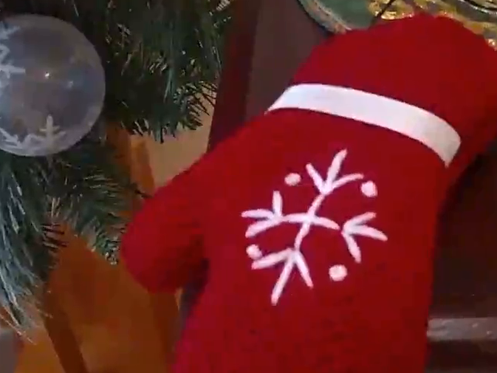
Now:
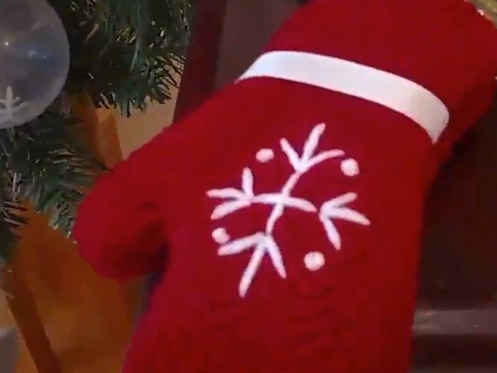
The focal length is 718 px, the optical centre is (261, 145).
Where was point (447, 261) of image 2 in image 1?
[461, 274]
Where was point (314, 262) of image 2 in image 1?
[338, 274]
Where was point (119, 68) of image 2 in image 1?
[152, 96]
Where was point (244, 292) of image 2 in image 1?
[275, 301]
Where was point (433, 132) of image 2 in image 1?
[445, 156]
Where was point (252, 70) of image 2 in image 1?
[280, 101]
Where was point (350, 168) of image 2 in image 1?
[369, 189]
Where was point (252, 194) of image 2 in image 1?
[282, 214]
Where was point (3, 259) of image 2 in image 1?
[42, 281]
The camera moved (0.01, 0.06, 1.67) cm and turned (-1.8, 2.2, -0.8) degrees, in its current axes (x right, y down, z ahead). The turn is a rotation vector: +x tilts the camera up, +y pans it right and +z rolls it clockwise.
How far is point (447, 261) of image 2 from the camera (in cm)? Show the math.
In image 1: (461, 274)
Lens distortion: small
Without the rotation = (461, 274) rotated by (1.8, -2.2, 0.8) degrees = (429, 252)
Parallax in x = 429 - 447 = -18 px
Pixels from centre = 429 - 261 = 168 px
Depth = (focal length × move right - pixels from centre × move ahead) / parallax = (718 × 0.01 - 168 × 1.67) / (-18) = (7.18 - 280.56) / (-18) = -273.38 / (-18) = 15.2 cm
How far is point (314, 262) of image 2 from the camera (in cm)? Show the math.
In image 1: (338, 274)
Lens distortion: small
Without the rotation = (338, 274) rotated by (1.8, -2.2, 0.8) degrees = (308, 251)
Parallax in y = 251 - 262 = -11 px
Pixels from centre = 251 - 145 = 106 px
Depth = (focal length × move down - pixels from centre × move ahead) / parallax = (718 × 0.06 - 106 × 1.67) / (-11) = (43.08 - 177.02) / (-11) = -133.94 / (-11) = 12.2 cm
